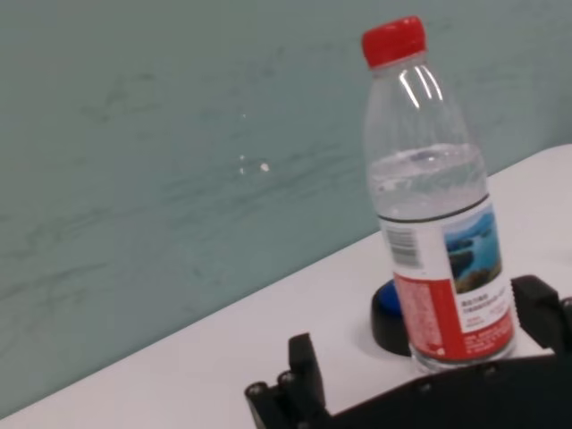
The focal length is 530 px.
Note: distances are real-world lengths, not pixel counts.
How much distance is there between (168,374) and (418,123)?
31.3cm

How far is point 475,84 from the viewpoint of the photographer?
27.39 inches

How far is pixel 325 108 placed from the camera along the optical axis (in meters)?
0.59

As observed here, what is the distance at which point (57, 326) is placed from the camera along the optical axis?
485 millimetres

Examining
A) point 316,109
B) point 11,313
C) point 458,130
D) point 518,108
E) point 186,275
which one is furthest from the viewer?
point 518,108

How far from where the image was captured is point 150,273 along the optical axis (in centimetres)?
52.1

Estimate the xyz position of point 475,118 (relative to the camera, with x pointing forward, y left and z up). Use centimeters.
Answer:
(70.6, -24.0, 13.8)

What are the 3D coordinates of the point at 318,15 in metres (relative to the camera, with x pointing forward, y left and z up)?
(0.570, -0.028, 0.220)

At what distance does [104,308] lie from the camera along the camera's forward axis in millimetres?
503

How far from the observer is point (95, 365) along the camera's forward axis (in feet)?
1.66

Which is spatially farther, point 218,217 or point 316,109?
point 316,109

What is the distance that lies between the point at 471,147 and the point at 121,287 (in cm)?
35.4

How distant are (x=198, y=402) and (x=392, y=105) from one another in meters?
0.27

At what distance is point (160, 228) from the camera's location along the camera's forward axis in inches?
20.45

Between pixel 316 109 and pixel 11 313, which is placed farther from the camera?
pixel 316 109

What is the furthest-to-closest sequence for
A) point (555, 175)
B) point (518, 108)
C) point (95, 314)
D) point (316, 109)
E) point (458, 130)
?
point (518, 108) > point (555, 175) > point (316, 109) > point (95, 314) > point (458, 130)

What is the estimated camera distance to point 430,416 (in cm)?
12.9

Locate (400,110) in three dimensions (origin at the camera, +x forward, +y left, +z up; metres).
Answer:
(0.280, -0.056, 0.059)

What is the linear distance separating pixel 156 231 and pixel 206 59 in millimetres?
172

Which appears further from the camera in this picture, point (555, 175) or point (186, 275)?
point (555, 175)

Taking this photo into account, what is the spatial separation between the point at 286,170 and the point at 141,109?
0.16 m

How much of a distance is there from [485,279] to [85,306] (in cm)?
35.9

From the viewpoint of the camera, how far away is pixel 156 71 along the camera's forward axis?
0.50m
